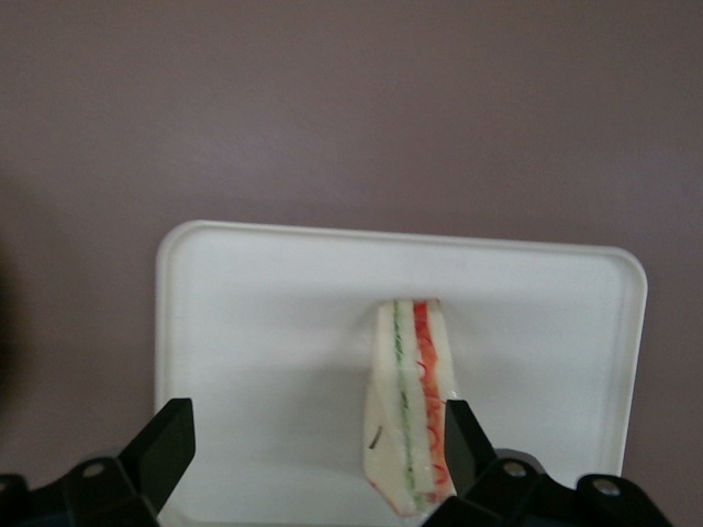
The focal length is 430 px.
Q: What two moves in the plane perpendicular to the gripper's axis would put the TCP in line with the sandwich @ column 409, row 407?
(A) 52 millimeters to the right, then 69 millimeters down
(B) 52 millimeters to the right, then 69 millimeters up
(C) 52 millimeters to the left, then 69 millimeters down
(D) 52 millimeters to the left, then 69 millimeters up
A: A
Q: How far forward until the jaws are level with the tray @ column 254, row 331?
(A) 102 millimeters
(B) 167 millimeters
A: B
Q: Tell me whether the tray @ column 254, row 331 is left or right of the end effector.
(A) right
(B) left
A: B
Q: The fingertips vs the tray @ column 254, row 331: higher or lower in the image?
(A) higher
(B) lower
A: B
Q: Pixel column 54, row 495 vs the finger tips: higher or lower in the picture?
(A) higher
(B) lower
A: B
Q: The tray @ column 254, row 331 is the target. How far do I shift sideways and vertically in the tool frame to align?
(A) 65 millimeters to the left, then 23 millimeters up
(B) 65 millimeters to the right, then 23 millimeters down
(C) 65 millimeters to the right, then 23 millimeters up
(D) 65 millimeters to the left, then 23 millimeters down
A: D
